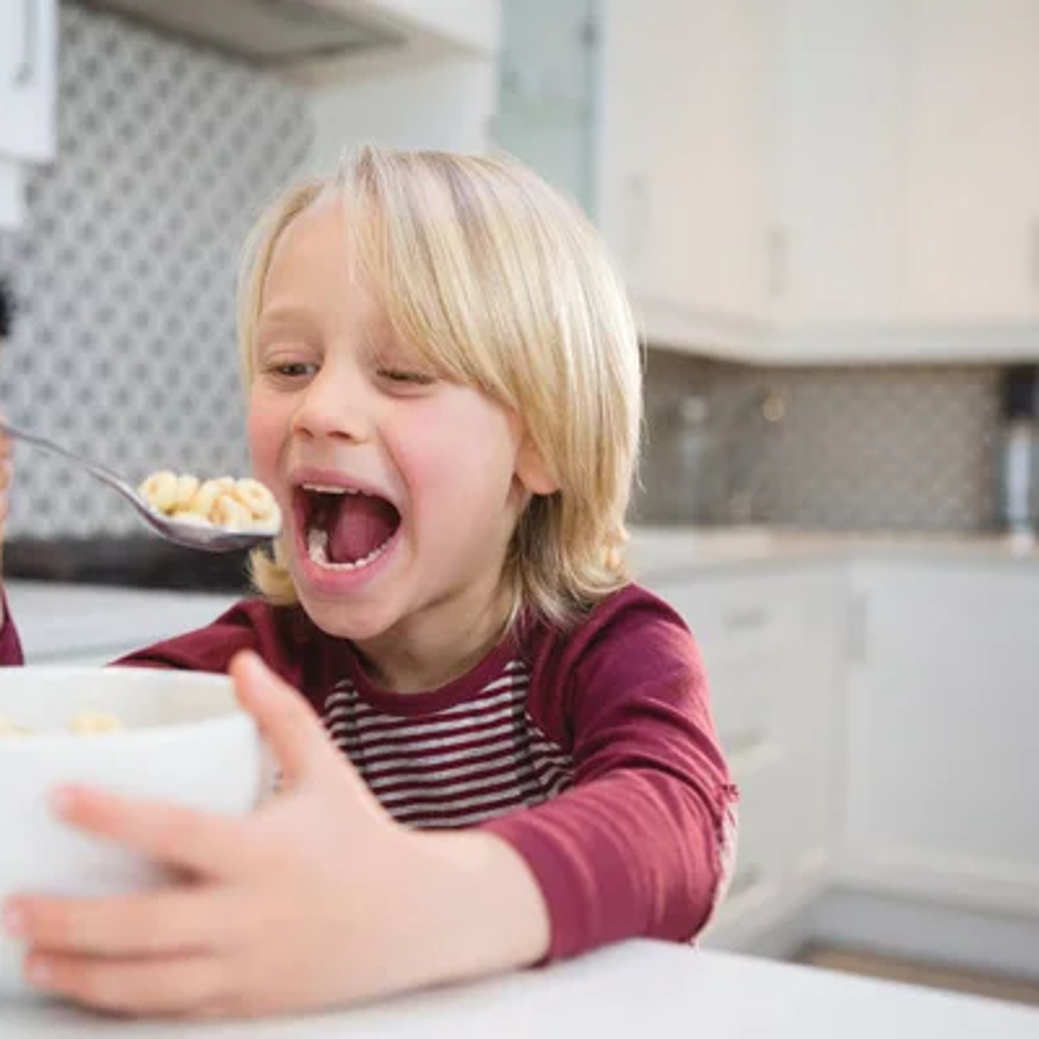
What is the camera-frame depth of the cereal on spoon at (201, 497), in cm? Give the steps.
Edges: (140, 494), (278, 507)
True size across the line of sight ≈ 8.3 cm
Apparent size = sqrt((278 - 140)^2 + (507 - 494)^2) = 139 px
Focal length ≈ 1430 px
Depth = focal length * true size / apparent size = 1430 * 8.3 / 139 = 85.4 cm
